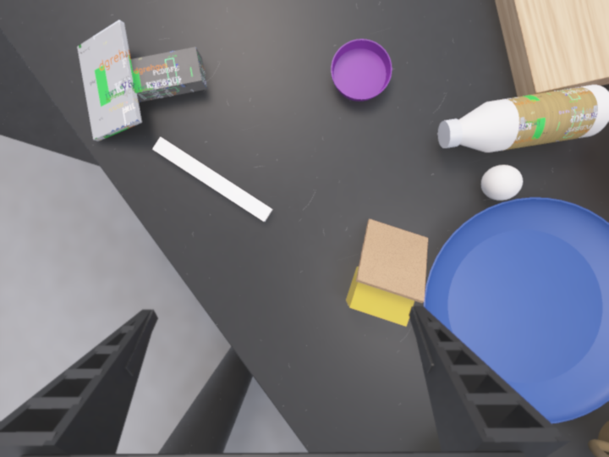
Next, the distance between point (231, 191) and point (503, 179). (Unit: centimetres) approximately 30.8 cm
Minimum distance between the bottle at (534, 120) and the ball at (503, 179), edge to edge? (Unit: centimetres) approximately 1.6 cm
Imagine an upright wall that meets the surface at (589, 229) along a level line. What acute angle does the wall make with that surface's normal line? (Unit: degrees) approximately 27 degrees
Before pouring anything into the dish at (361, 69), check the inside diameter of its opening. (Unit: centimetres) approximately 6.9 cm
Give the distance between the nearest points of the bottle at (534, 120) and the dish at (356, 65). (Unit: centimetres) approximately 7.6 cm
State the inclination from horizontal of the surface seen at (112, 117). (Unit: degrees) approximately 21 degrees
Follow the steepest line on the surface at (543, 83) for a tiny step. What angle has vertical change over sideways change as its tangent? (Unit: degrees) approximately 0 degrees
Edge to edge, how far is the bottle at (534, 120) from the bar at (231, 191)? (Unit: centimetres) approximately 21.2 cm
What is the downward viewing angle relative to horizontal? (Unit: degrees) approximately 89 degrees
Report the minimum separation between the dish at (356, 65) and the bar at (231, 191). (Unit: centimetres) approximately 16.1 cm
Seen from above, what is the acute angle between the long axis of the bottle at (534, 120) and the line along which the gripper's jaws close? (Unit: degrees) approximately 8 degrees
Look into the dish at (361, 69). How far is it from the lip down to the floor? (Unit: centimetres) approximately 1.2 cm
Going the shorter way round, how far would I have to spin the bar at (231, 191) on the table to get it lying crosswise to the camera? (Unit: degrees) approximately 33 degrees
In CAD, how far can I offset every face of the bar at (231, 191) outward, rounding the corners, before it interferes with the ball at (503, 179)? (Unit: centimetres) approximately 24.8 cm
